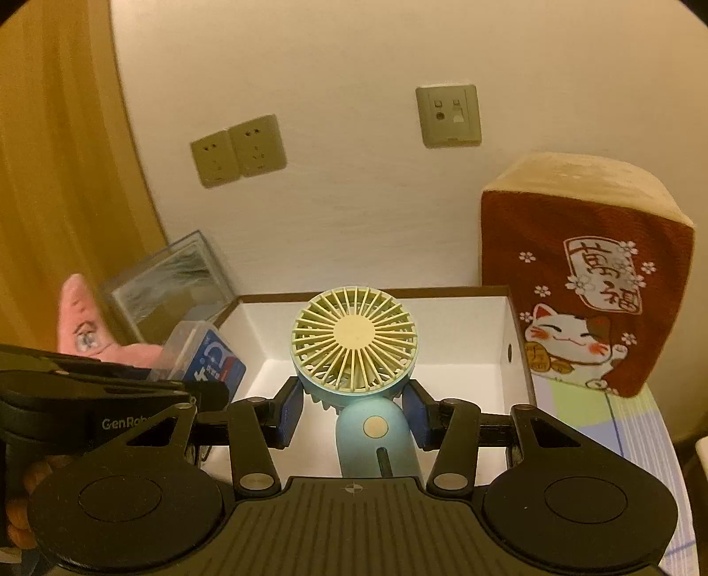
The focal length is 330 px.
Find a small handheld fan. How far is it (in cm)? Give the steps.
Position in the image: (354, 341)
Endpoints: (302, 384), (407, 381)
Span in pixels = √((407 - 302)² + (384 - 381)²) = 105 px
Real span ≈ 4.2 cm
Distance from the camera = focal length × real span / span in pixels = 330 × 4.2 / 105 = 13.2 cm
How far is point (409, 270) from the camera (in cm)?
54.3
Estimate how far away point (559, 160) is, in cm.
31.7
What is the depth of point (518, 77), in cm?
33.5
